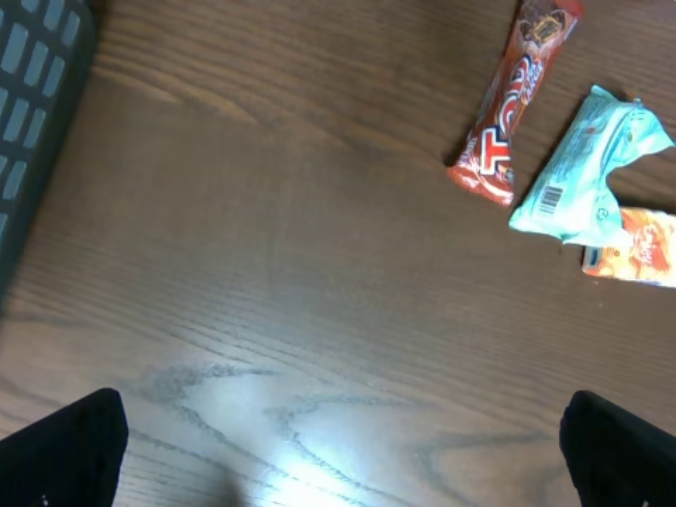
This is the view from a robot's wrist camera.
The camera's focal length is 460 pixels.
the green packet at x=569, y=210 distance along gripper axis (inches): 9.5
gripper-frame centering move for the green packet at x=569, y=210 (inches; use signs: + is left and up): (-6.5, -1.8)
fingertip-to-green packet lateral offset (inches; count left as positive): -6.5
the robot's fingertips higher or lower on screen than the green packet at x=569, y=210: lower
